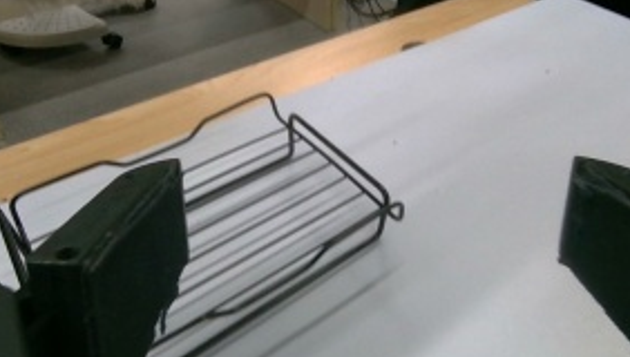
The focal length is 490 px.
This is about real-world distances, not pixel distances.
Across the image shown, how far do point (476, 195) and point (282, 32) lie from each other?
5.111 ft

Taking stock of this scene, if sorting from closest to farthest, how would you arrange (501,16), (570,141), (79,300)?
(79,300)
(570,141)
(501,16)

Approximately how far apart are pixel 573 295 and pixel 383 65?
29.3 centimetres

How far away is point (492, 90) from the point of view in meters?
0.476

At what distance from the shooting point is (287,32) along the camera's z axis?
71.03 inches

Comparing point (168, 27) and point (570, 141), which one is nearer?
point (570, 141)

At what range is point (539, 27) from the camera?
1.884 feet

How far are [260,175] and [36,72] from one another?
1526 millimetres

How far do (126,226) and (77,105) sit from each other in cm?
156.3

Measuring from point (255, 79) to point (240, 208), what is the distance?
0.661 ft

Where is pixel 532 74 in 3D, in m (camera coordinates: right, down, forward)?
(0.228, -0.109, 0.497)

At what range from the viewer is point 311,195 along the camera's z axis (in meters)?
0.371

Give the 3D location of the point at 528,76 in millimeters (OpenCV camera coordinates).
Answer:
(222, -106, 495)

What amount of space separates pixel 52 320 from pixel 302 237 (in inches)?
10.98

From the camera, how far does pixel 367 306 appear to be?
303 mm

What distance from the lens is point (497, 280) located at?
1.042 feet

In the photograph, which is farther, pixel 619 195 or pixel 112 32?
pixel 112 32

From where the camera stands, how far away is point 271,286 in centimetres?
31.3

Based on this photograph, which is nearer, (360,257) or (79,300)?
(79,300)

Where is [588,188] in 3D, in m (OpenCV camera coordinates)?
(0.048, 0.002, 0.084)

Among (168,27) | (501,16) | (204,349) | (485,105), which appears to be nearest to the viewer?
(204,349)

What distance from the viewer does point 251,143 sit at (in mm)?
414

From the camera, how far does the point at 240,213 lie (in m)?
0.358
